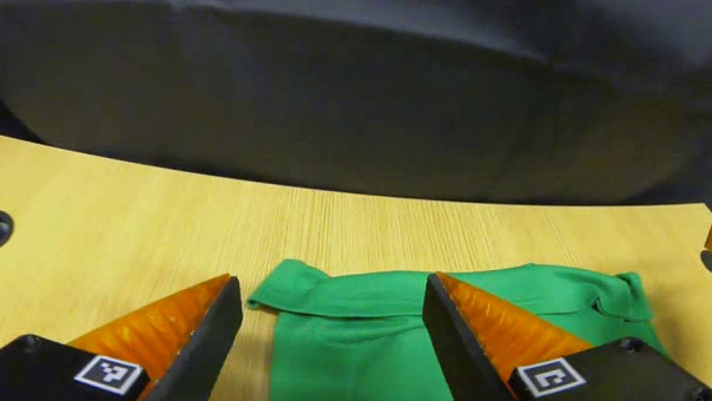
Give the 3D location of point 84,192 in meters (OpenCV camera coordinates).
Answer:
(-0.252, 0.004, 0.288)

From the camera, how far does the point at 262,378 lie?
0.214 meters

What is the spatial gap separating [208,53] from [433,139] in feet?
0.700

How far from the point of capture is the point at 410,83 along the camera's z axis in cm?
28.9

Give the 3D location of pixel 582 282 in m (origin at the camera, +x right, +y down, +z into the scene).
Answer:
(0.210, 0.097, 0.302)

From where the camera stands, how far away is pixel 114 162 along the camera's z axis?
327mm

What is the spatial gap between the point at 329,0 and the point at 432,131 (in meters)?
0.156

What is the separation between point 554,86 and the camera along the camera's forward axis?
0.940 ft

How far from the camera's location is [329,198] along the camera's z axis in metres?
0.354

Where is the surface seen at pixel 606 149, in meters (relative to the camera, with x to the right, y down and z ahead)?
(0.274, -0.050, 0.344)

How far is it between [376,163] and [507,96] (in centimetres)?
13.9

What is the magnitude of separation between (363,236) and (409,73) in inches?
6.28

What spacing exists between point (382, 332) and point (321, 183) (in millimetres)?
180

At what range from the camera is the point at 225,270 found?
272 mm

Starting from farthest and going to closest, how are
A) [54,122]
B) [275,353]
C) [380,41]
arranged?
1. [54,122]
2. [380,41]
3. [275,353]

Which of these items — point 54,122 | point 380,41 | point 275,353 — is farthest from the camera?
point 54,122

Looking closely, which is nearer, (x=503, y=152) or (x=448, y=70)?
(x=448, y=70)

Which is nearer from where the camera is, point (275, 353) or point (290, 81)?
point (275, 353)

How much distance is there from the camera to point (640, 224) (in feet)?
1.290

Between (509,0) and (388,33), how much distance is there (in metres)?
0.103

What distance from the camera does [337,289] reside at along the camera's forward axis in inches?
10.57

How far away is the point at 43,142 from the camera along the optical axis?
311 millimetres

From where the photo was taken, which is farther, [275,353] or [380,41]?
[380,41]
